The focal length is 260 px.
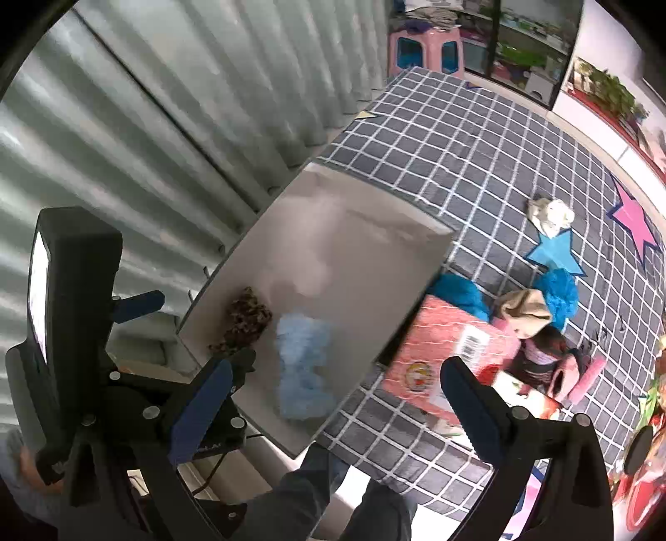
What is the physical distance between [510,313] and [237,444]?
0.954 ft

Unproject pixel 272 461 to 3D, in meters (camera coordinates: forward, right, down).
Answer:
(0.783, -0.238, 0.673)

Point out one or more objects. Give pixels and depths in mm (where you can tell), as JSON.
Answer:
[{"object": "white open box", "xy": [396, 207], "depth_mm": 284}, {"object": "leopard-print cloth", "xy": [246, 322], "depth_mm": 304}, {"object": "white cloth", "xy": [549, 217], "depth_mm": 267}, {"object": "beige cloth", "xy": [526, 306], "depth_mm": 234}, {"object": "fluffy light-blue cloth", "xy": [303, 366], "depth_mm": 292}, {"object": "pink carton", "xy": [441, 354]}]

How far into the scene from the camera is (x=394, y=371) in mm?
170

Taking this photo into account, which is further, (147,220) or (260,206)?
(260,206)

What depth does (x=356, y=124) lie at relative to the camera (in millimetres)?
426

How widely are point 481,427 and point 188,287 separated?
1.12 meters

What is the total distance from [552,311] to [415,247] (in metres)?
0.20

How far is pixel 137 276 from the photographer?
71.2cm

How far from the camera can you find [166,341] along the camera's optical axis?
39.05 inches

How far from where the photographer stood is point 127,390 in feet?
0.30

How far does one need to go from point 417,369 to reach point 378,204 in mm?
210

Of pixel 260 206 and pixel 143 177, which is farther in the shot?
pixel 260 206

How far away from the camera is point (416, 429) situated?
27.5cm

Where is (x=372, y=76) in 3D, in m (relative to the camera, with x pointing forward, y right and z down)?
(1.051, 0.200, -1.132)

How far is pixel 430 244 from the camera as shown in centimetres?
29.9

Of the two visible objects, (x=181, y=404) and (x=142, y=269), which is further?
(x=142, y=269)

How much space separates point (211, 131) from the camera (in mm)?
646
